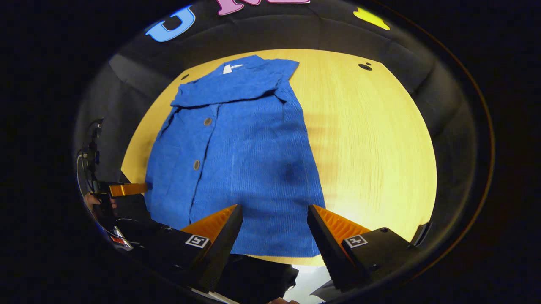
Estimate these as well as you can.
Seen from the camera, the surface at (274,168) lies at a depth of 7 in.
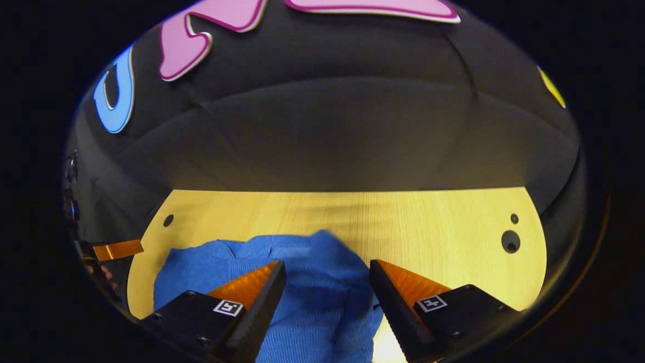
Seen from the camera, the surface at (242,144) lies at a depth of 10 in.
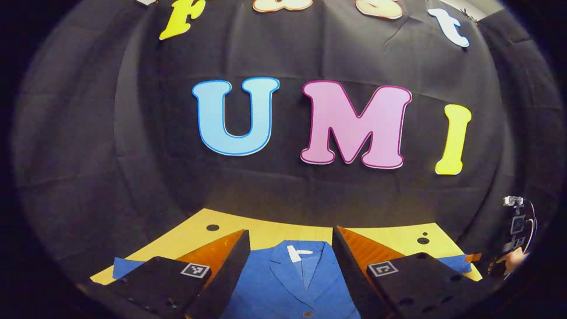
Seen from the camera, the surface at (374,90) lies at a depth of 20 in.
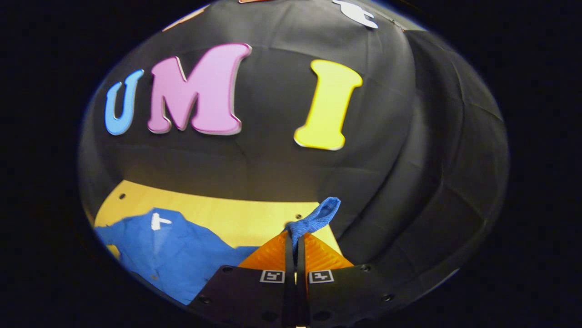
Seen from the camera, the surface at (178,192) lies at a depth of 20 in.
